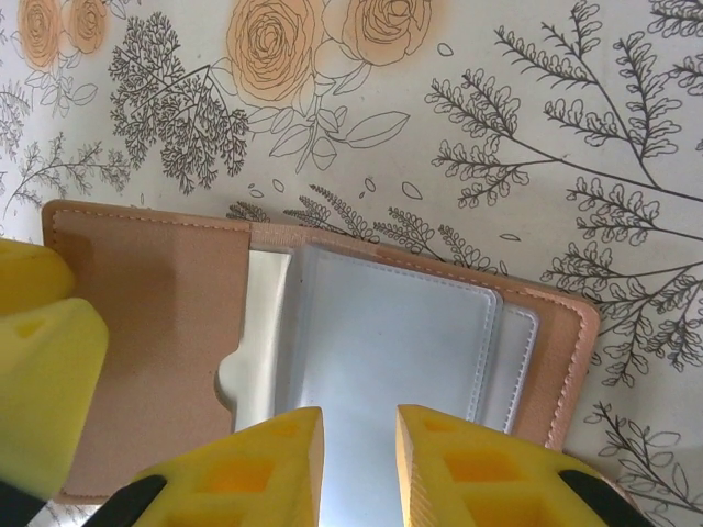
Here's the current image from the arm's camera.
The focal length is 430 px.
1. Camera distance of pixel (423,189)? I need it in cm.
11.8
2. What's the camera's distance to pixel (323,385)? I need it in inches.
5.4
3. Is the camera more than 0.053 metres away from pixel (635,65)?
yes
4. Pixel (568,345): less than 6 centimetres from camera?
no
